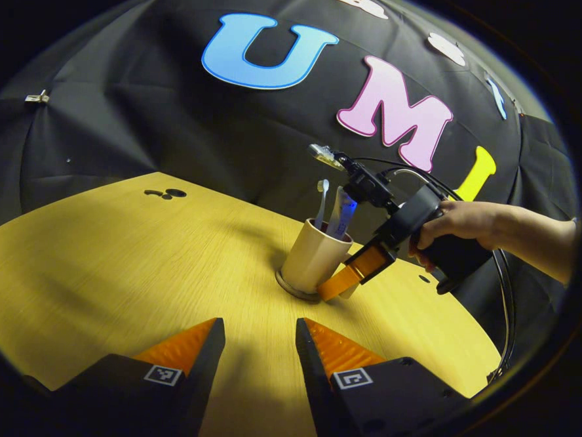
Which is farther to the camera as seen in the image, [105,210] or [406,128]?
[406,128]

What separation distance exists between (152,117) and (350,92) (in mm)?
531

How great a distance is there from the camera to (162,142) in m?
0.47

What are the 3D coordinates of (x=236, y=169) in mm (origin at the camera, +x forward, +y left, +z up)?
(559, 150, 157)

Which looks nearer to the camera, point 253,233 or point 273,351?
point 273,351

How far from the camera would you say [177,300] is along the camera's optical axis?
0.18m

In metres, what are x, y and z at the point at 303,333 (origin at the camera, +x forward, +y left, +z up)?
(0.120, -0.010, -0.086)

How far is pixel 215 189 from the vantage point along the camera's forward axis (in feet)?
1.94

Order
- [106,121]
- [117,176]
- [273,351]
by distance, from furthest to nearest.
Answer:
[117,176]
[106,121]
[273,351]

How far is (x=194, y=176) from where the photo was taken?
0.56 m

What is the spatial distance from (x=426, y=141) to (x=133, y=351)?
785mm

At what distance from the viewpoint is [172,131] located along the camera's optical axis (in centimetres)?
46.1

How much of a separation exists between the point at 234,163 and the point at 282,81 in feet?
0.94

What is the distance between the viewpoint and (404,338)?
0.832 feet

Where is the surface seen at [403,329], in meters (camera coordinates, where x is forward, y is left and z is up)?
(0.279, -0.205, -0.212)

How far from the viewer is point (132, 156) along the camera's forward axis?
0.46 meters

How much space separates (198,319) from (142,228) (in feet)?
0.64

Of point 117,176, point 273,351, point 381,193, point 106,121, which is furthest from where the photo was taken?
point 117,176

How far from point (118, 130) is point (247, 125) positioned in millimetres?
379

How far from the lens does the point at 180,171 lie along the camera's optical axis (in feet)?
1.78

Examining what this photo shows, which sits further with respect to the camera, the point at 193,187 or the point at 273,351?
the point at 193,187

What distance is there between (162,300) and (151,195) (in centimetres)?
31.0

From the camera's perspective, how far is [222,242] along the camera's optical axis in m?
0.33
